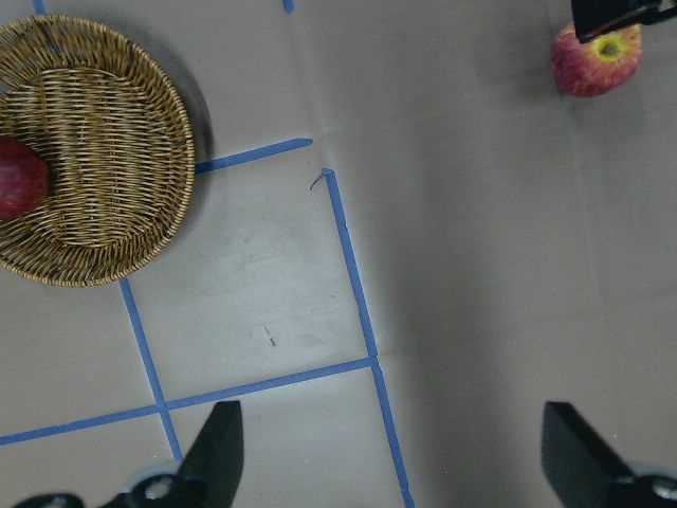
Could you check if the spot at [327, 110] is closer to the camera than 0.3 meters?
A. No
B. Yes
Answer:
A
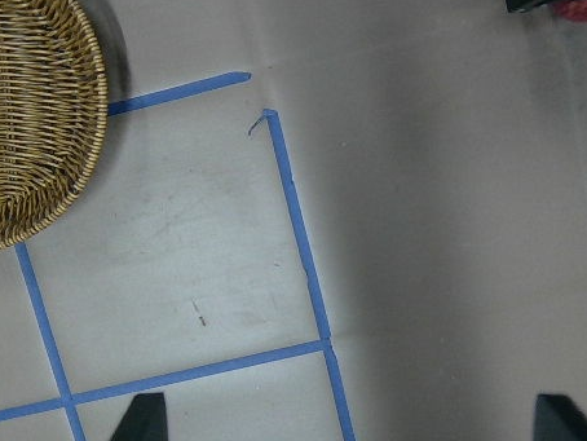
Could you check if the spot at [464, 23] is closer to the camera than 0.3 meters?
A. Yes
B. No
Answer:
B
